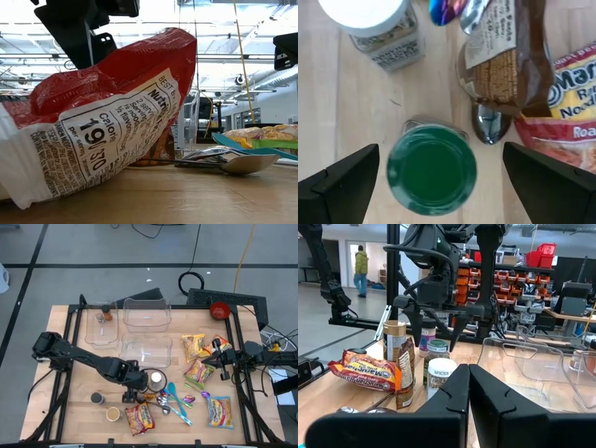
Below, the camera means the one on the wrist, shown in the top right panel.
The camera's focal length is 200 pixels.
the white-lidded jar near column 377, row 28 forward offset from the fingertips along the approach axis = 0.01 m
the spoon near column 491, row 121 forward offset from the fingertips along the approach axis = 0.07 m
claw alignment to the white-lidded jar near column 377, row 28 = left by 0.03 m, then up by 0.06 m
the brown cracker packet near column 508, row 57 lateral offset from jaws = right by 0.03 m
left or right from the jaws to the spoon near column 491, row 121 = right
